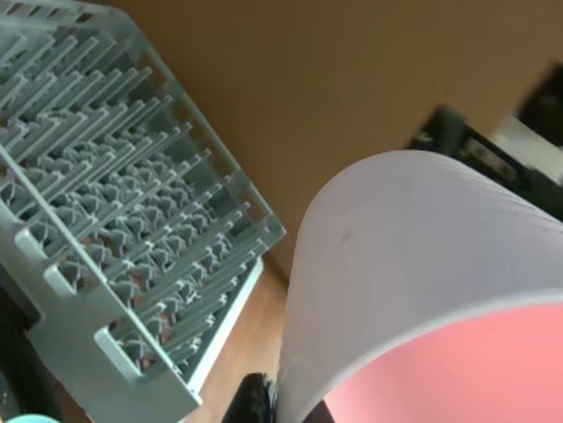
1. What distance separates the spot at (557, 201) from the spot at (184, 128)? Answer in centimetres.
Just about 64.0 centimetres.
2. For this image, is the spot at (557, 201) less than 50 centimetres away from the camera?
Yes.
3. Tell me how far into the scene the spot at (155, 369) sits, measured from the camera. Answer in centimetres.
I'd say 46.4 centimetres.
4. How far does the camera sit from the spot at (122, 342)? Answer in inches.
18.5 inches, roughly.
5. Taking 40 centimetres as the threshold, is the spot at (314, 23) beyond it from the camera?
Yes.
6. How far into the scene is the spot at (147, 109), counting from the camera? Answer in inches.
Roughly 31.6 inches.
